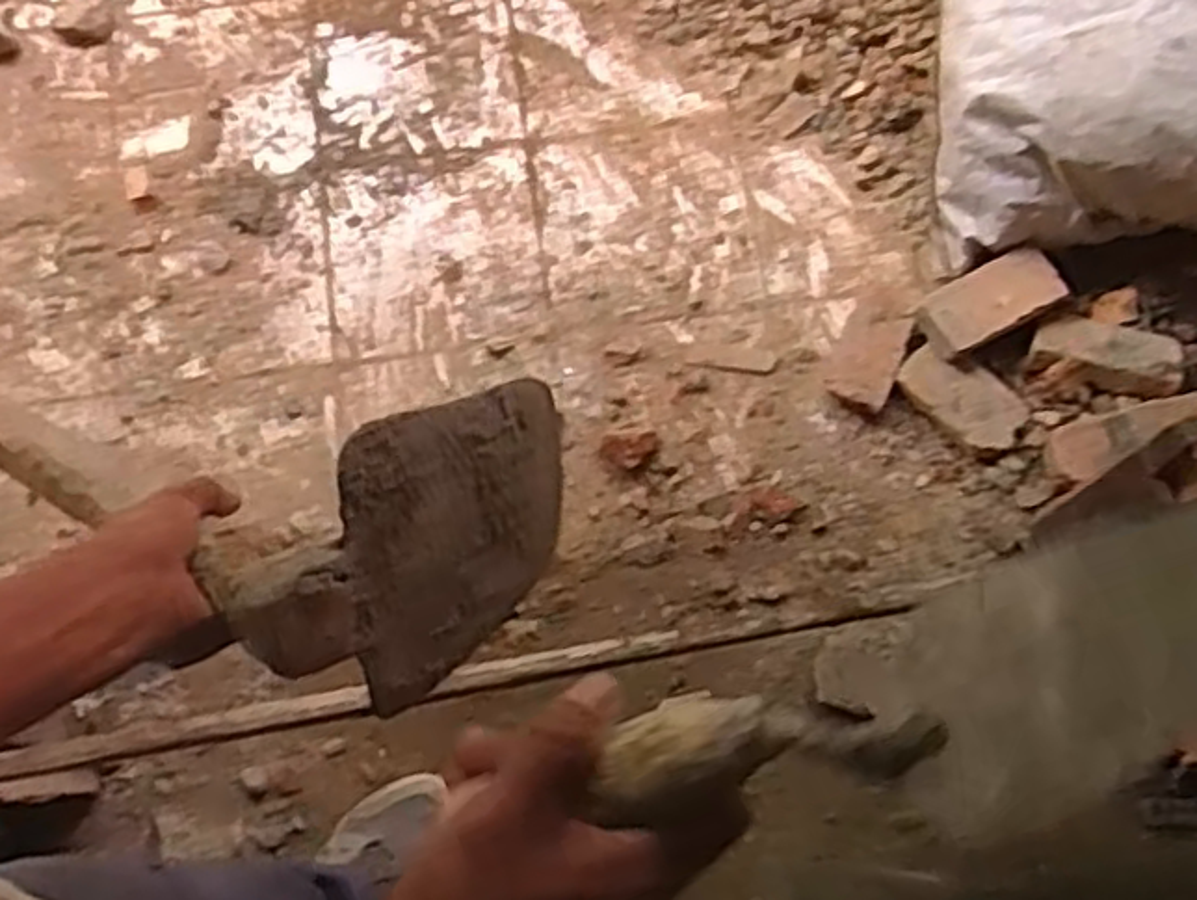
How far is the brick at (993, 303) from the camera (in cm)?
142.8
